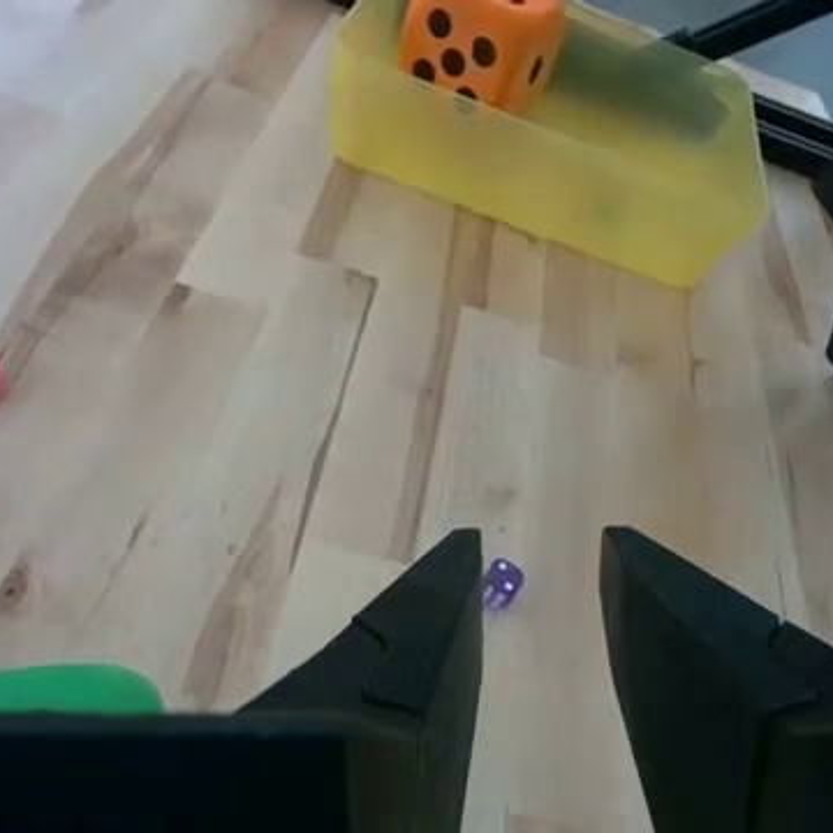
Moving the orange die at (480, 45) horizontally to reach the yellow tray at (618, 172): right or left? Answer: right
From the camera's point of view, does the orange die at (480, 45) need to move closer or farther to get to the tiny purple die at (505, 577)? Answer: closer
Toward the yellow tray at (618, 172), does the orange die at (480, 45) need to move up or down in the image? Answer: down
